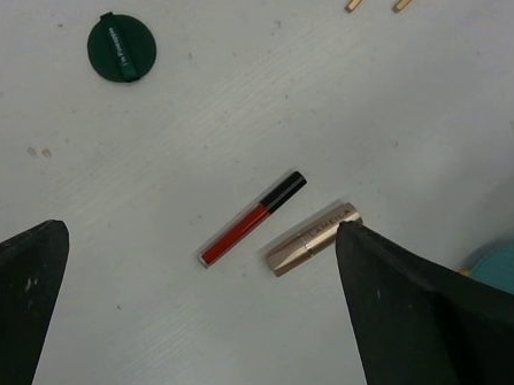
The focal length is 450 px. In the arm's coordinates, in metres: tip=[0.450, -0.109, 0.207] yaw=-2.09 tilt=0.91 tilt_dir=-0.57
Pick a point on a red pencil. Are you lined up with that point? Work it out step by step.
Red pencil: pixel (238, 230)
Where the gripper would land if it went straight down: (194, 207)
Error right in the picture ≈ 0.033 m
Error up in the picture ≈ -0.018 m
Picture right, in the arm's axes = (cos(yaw), sin(yaw)) = (cos(-2.09), sin(-2.09)) = (-0.496, -0.868)
Picture up, in the arm's axes = (-sin(yaw), cos(yaw)) = (0.868, -0.496)
Move = error right · picture right + error up · picture up = 0.033 · (-0.496, -0.868) + (-0.018) · (0.868, -0.496) = (-0.032, -0.020) m
Goal = tip + move = (0.450, -0.109) + (-0.032, -0.020) = (0.418, -0.129) m
Distance to move = √((-0.032)² + (-0.020)²) = 0.038 m
Lined up (within 0.02 m)? 0.038 ≥ 0.02, so no
